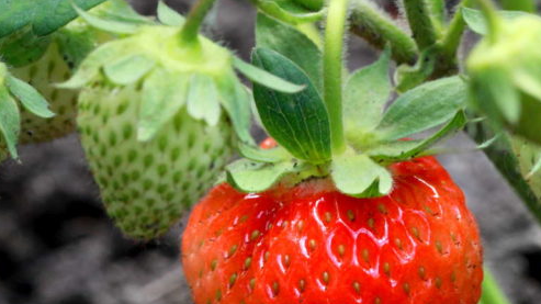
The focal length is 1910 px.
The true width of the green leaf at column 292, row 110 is 0.3 inches.
